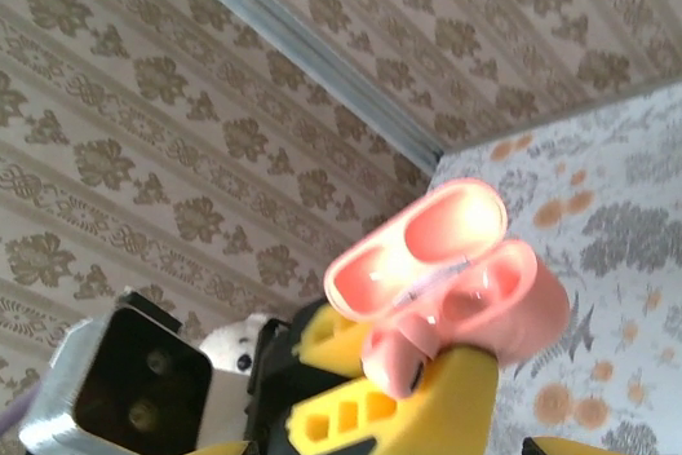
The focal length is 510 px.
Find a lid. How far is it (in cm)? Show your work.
Pixel: (457, 221)
Opposite edges: (394, 218), (432, 276)
Apparent span = √((432 − 394)² + (276 − 218)²) = 69 px
Real span ≈ 2.0 cm
Depth = focal length × real span / apparent span = 510 × 2.0 / 69 = 14.8 cm
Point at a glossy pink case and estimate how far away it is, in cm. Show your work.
Pixel: (438, 282)
Opposite edges: (363, 352), (526, 243)
Apparent span = √((526 − 363)² + (352 − 243)²) = 196 px
Real span ≈ 5.5 cm
Depth = focal length × real span / apparent span = 510 × 5.5 / 196 = 14.3 cm
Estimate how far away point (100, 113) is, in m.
0.64
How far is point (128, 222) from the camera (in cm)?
65.8
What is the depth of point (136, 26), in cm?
66.8
